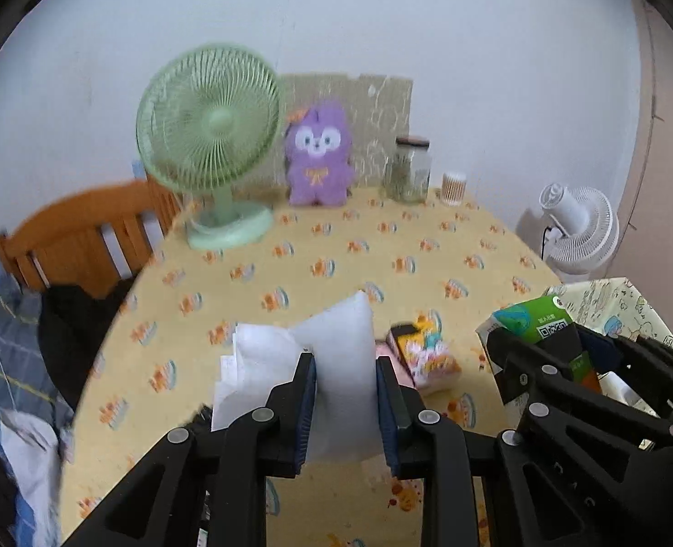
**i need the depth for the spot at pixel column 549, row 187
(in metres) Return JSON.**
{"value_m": 0.603}

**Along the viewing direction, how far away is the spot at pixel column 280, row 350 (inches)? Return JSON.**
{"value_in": 5.0}

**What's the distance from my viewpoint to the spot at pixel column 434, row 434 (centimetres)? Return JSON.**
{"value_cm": 6.3}

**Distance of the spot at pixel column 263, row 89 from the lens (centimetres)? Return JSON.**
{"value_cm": 32.5}

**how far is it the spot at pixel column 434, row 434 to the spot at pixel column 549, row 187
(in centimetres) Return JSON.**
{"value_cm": 84.1}

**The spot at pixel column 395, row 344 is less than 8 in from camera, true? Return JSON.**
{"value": false}

